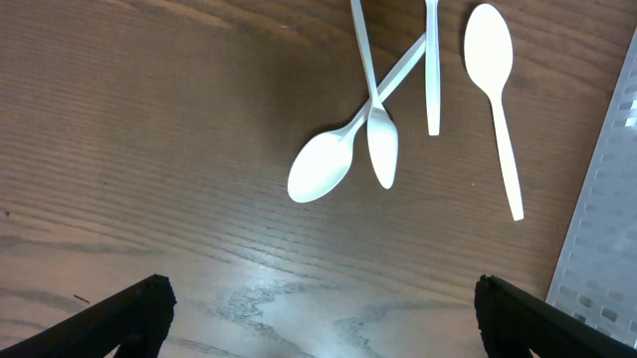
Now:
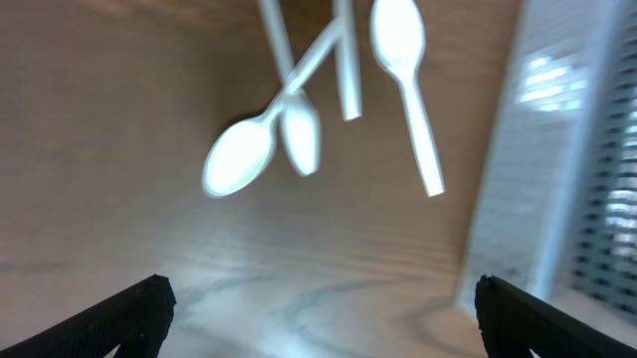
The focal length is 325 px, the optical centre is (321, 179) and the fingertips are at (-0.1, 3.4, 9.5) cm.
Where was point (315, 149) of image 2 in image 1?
[394, 164]
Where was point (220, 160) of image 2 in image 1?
[301, 169]
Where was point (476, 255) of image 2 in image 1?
[563, 289]
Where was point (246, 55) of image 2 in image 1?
[333, 70]
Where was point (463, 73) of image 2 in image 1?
[561, 92]
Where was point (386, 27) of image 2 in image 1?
[477, 44]
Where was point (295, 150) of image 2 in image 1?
[375, 164]
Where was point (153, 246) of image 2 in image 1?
[229, 244]
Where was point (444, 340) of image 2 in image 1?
out of view
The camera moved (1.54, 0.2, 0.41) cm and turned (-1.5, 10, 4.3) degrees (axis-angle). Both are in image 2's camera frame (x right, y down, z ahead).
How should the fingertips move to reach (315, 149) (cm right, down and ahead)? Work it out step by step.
In image 1: (394, 164)
Lens distortion: small
Without the rotation = (394, 164) rotated by (1.5, -10, -4.3) degrees = (335, 153)
Parallax in x = 335 - 315 = 20 px
Pixels from centre = 335 - 321 = 14 px
Depth = (focal length * move right - pixels from centre * move ahead) / parallax = (325 * 1.54 - 14 * 0.41) / 20 = (500.5 - 5.74) / 20 = 494.76 / 20 = 24.7 cm
Right of the camera = (x - centre x) * depth / focal length = (315 - 321) * 24.7 / 325 = -0.5 cm
Down from the camera = (y - centre y) * depth / focal length = (149 - 179) * 24.7 / 325 = -2.3 cm
From the fingertips = (right, down, depth) - fingertips = (-0.5, -2.3, 24.7) - (-0.1, 3.4, 9.5) = (-0.4, -5.7, 15.2) cm
Between the fingers? no
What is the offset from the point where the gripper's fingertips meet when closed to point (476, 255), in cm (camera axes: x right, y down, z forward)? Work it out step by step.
In image 1: (563, 289)
Lens distortion: small, but the point shifts too little to triangulate reliably
Depth ≈ 28.8 cm
Right of the camera ≈ 13.9 cm
Down from the camera ≈ 6.8 cm
From the fingertips = (right, down, depth) - fingertips = (13.9, 6.8, 28.8) - (-0.1, 3.4, 9.5) = (14.0, 3.4, 19.3) cm
Between the fingers? no
